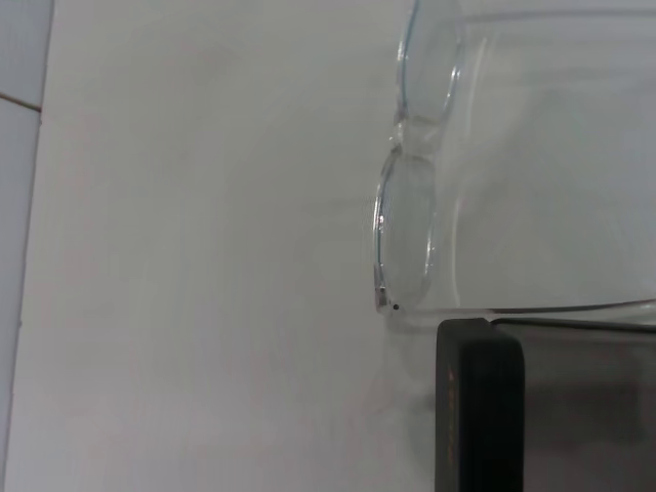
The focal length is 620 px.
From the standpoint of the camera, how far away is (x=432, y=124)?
0.285 meters

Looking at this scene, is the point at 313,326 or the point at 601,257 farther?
the point at 313,326

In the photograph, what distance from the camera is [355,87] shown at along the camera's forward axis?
30.7 centimetres

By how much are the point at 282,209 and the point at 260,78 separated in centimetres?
7.5

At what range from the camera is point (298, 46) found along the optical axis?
0.326 m

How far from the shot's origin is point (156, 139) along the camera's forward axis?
0.365 meters

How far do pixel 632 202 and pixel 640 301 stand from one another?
0.038 metres

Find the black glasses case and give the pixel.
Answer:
[477, 411]

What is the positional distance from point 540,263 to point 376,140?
0.095 meters

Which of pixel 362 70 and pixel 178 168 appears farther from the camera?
pixel 178 168

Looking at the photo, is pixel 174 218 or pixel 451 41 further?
pixel 174 218

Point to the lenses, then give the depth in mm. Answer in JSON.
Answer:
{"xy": [409, 219], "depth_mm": 284}

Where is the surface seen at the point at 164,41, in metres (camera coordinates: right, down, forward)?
(-0.093, -0.123, 0.373)

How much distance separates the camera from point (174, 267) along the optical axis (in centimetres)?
34.5

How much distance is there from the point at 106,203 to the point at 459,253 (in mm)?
220

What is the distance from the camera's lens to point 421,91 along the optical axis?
0.951ft

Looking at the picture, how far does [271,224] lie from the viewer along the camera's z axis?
31.8 cm

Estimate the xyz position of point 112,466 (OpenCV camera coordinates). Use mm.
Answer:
(-116, 121, 349)

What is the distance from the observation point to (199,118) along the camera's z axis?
352 mm
